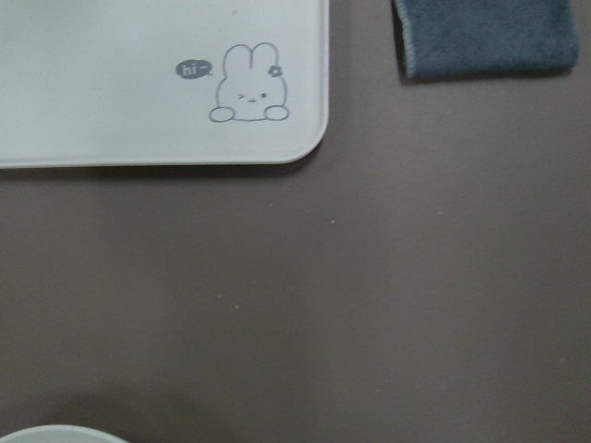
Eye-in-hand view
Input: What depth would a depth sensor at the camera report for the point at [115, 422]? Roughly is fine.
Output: 293 millimeters
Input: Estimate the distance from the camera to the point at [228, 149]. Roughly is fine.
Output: 315 millimeters
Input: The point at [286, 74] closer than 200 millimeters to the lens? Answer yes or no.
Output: no
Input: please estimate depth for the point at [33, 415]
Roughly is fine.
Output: 298 millimeters
